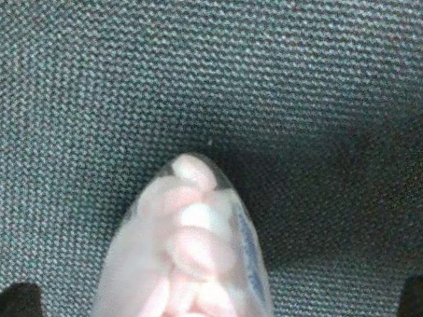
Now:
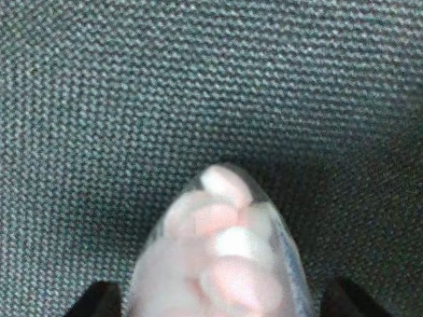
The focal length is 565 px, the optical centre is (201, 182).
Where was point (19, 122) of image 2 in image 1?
[23, 101]
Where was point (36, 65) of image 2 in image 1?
[41, 49]
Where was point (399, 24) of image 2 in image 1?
[361, 16]
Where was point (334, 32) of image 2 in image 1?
[304, 22]
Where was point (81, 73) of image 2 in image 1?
[80, 56]
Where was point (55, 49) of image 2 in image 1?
[58, 35]
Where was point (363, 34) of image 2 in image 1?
[330, 25]
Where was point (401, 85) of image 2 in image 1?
[363, 70]
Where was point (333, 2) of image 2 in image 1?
out of view
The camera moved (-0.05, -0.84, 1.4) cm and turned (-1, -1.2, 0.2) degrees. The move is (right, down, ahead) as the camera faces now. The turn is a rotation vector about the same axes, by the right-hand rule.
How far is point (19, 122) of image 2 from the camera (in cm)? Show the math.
In image 1: (23, 101)
Lens distortion: small
Corrected for the turn = (23, 101) rotated by (1, 1.2, -0.2) degrees = (35, 92)
Disparity in y = 92 - 122 = -30 px
Pixels from centre = 92 - 182 = -90 px
Depth = (focal length * move down - pixels from centre * move ahead) / disparity = (565 * (-0.84) - (-90) * 1.4) / (-30) = (-474.6 - (-126)) / (-30) = -348.6 / (-30) = 11.6 cm
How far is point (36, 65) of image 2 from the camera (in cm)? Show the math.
In image 1: (41, 49)
Lens distortion: small
Corrected for the turn = (41, 49) rotated by (1, 1.2, -0.2) degrees = (53, 40)
Disparity in y = 40 - 65 = -25 px
Pixels from centre = 40 - 182 = -142 px
Depth = (focal length * move down - pixels from centre * move ahead) / disparity = (565 * (-0.84) - (-142) * 1.4) / (-25) = (-474.6 - (-198.8)) / (-25) = -275.8 / (-25) = 11.0 cm
